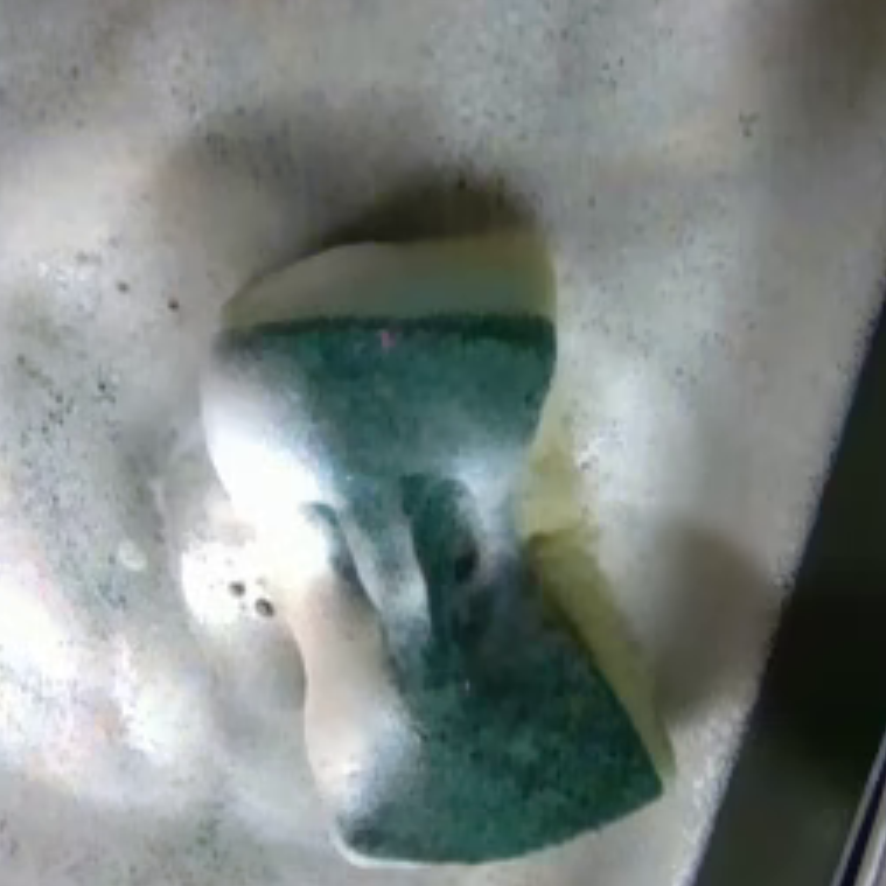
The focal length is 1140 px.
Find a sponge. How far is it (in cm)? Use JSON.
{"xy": [488, 747], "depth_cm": 16.8}
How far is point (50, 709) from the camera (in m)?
0.209
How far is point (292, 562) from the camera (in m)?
0.184
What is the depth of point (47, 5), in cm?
18.0
